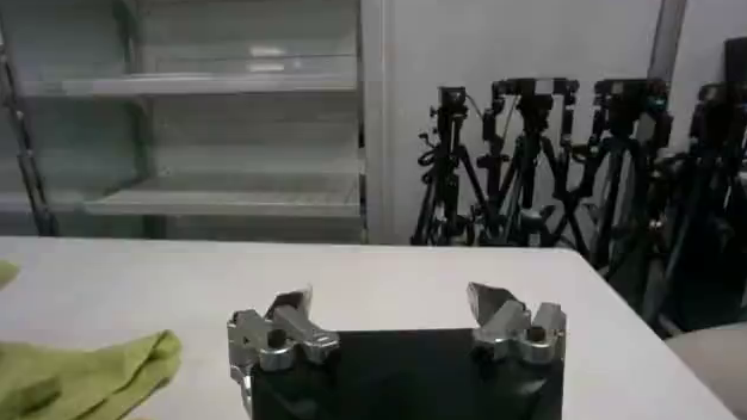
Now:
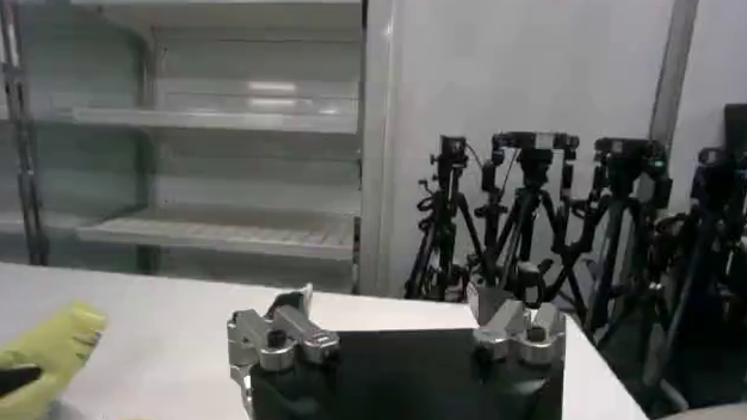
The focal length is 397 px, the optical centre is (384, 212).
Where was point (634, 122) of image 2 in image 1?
[633, 62]
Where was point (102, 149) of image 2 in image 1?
[97, 122]
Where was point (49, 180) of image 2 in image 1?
[49, 158]
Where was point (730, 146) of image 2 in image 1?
[731, 80]
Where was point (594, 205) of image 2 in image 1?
[595, 149]
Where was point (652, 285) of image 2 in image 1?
[651, 223]
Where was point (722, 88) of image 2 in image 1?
[722, 22]
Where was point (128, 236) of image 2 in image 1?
[135, 208]
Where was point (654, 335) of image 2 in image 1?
[653, 272]
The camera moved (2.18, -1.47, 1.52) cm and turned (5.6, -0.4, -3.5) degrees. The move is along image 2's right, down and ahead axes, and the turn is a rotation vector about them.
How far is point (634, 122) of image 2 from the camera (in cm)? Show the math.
Same point in image 1: (633, 62)
Lens distortion: small
Without the rotation = (633, 62) rotated by (-5.6, 0.4, 3.5) degrees = (637, 119)
Parallax in x = 637 - 634 = 3 px, too small to triangulate
Estimated depth ≈ 153.4 cm
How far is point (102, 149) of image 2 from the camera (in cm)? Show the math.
Same point in image 1: (97, 122)
Lens distortion: small
Without the rotation = (97, 122) rotated by (-5.6, 0.4, 3.5) degrees = (111, 146)
Parallax in x = 111 - 102 = 9 px, too small to triangulate
Estimated depth ≈ 132.7 cm
